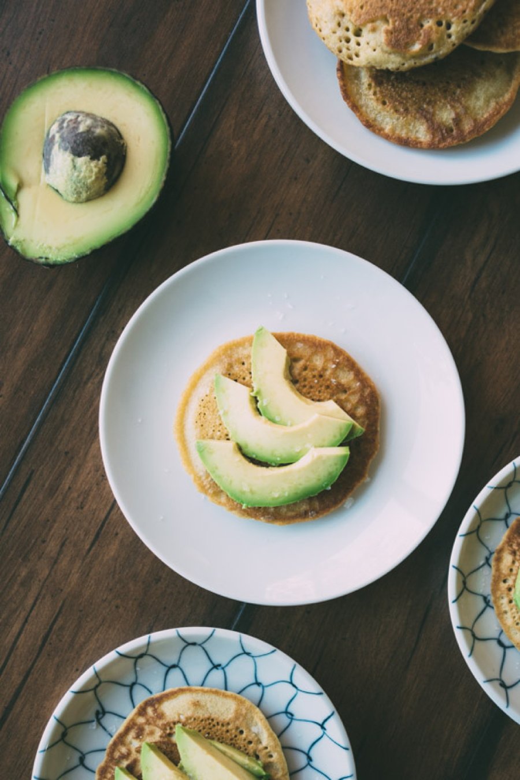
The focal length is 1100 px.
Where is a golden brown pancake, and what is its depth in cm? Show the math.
Position in the image: (312, 383)
Opposite edges: (175, 425), (378, 409)
Apparent size = sqrt((378 - 175)**2 + (425 - 409)**2) = 204 px
Actual size ~ 10.1 cm
Depth = focal length * actual size / apparent size = 1100 * 10.1 / 204 = 54.5 cm
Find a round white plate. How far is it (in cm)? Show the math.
Position in the image: (303, 310)
Opposite edges: (244, 244), (322, 600)
Apparent size = sqrt((322 - 244)**2 + (600 - 244)**2) = 364 px
Actual size ~ 18.1 cm
Depth = focal length * actual size / apparent size = 1100 * 18.1 / 364 = 54.7 cm
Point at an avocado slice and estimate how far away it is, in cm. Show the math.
Position in the image: (270, 477)
Opposite edges: (208, 470), (339, 475)
Apparent size = sqrt((339 - 208)**2 + (475 - 470)**2) = 131 px
Actual size ~ 6.3 cm
Depth = focal length * actual size / apparent size = 1100 * 6.3 / 131 = 52.9 cm
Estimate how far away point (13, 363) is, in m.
0.57
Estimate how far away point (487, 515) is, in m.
0.55
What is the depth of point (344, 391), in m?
0.55
